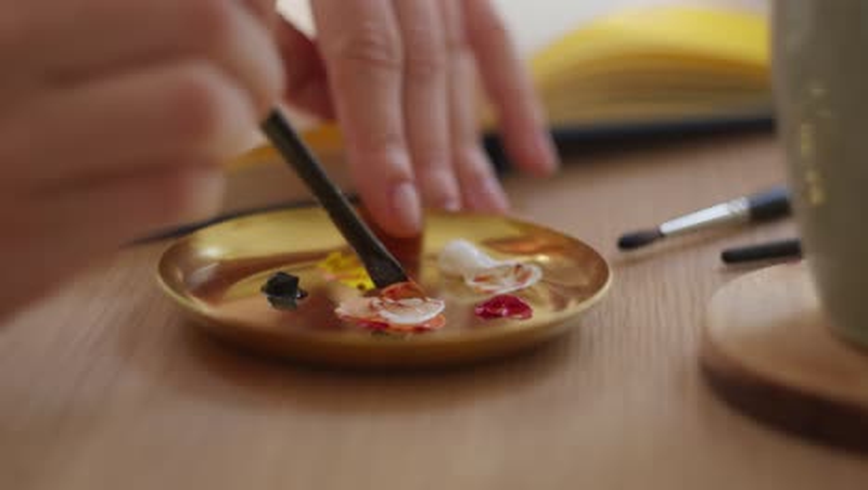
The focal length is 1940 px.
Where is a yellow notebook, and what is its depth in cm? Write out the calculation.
Position in the image: (599, 86)
Edges: (232, 179), (766, 45)
Size in pixels = √((766 - 232)² + (179 - 45)²) = 551 px
Physical size ≈ 20.6 cm
Depth = focal length × physical size / size in pixels = 1940 × 20.6 / 551 = 72.5 cm
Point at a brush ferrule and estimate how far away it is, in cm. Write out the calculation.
Position in the image: (709, 218)
Edges: (661, 231), (748, 206)
Size in pixels = √((748 - 661)² + (231 - 206)²) = 91 px
Physical size ≈ 2.8 cm
Depth = focal length × physical size / size in pixels = 1940 × 2.8 / 91 = 59.7 cm
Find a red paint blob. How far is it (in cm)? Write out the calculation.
Position in the image: (505, 309)
Edges: (473, 309), (533, 309)
Size in pixels = 533 - 473 = 60 px
Physical size ≈ 1.5 cm
Depth = focal length × physical size / size in pixels = 1940 × 1.5 / 60 = 48.5 cm
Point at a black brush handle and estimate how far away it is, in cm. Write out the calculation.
Position in the image: (334, 203)
Edges: (268, 117), (395, 283)
Size in pixels = √((395 - 268)² + (283 - 117)²) = 209 px
Physical size ≈ 5.5 cm
Depth = focal length × physical size / size in pixels = 1940 × 5.5 / 209 = 51.1 cm
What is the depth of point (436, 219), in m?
0.573
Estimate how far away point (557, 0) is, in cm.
82.4
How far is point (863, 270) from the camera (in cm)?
45.1
